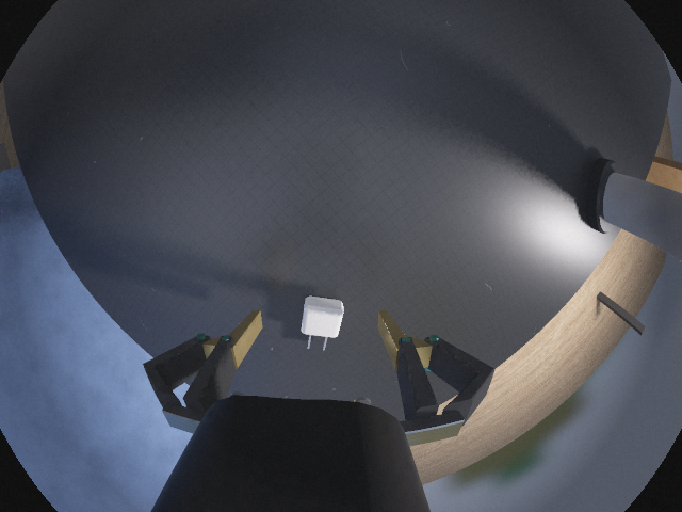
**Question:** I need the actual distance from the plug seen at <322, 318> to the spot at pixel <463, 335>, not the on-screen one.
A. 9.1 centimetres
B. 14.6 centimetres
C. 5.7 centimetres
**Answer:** B

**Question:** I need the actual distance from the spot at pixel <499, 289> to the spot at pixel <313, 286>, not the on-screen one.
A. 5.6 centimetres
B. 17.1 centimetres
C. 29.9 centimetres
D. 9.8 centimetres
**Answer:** B

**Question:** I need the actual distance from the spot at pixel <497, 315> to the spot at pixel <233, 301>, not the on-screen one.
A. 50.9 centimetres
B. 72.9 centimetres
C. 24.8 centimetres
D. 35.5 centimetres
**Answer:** C

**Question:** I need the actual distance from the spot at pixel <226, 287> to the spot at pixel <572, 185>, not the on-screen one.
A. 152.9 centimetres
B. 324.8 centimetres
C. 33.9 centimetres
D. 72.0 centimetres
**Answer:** C

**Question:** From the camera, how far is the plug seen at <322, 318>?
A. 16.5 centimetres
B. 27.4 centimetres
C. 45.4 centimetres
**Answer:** A

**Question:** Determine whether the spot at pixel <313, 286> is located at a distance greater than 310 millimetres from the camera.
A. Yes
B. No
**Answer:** B

